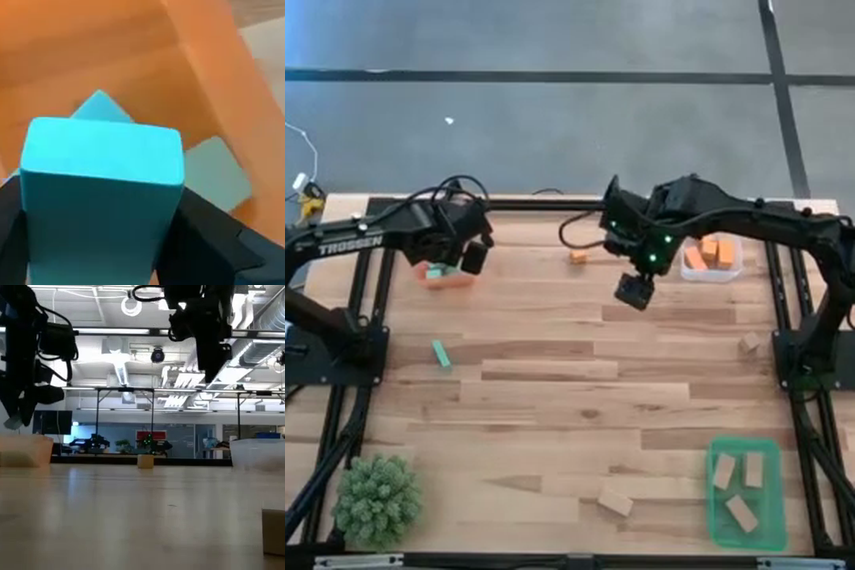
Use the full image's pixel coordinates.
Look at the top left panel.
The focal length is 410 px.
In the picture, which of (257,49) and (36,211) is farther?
(257,49)

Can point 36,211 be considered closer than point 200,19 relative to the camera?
Yes

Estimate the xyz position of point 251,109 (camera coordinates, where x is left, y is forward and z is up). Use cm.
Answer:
(-4.7, 20.0, 1.5)

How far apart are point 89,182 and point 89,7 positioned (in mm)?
153

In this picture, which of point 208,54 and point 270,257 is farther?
point 208,54

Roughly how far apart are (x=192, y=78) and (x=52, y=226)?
135 mm

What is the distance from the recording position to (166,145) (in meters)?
0.08

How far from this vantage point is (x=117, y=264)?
0.09 meters

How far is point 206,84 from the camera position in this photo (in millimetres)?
201

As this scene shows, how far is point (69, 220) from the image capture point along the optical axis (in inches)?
3.22

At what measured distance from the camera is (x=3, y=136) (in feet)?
0.68

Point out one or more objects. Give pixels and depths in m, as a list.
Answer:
- teal-green wooden block [101, 226]: 0.083 m

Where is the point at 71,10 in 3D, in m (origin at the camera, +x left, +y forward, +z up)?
(0.036, 0.207, 0.068)

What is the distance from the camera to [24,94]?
0.683ft

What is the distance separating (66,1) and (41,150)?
153 mm

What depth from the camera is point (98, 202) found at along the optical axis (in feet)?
0.26

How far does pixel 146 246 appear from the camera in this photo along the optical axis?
8.9cm
